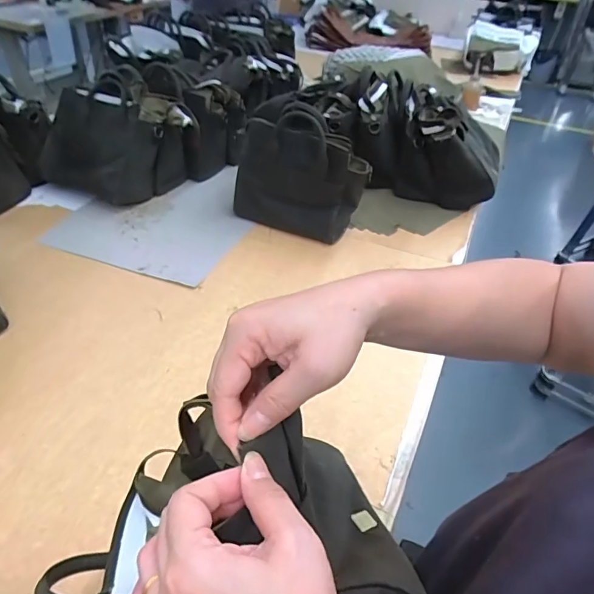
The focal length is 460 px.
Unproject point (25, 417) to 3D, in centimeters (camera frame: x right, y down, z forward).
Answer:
(-36.2, 16.0, 60.7)

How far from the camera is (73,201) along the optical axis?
97.2 cm

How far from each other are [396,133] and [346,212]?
0.243 metres

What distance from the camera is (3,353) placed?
678 mm

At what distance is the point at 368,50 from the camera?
63.14 inches

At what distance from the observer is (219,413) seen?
0.834 feet

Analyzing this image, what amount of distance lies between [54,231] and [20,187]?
136mm

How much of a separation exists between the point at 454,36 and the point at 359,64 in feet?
3.595

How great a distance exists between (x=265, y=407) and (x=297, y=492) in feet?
0.266

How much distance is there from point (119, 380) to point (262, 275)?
0.310 m

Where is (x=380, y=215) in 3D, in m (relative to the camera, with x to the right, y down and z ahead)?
(0.213, -0.208, 1.163)

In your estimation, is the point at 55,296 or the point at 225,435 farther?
the point at 55,296

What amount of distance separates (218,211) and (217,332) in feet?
1.155

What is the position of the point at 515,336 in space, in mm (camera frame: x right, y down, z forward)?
(157, 28, 328)

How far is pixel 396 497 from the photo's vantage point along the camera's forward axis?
0.547 metres

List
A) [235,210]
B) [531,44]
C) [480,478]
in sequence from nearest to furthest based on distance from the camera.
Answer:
1. [235,210]
2. [480,478]
3. [531,44]

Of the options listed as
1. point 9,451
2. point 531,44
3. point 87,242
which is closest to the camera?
point 9,451

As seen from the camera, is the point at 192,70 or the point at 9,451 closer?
the point at 9,451

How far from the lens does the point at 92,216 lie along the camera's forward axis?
37.05 inches

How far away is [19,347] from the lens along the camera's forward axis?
0.688 meters

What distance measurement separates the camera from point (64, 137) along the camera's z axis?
3.221 feet

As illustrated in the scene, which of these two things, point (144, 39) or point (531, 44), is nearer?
point (144, 39)

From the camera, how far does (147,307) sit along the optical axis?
0.771 m
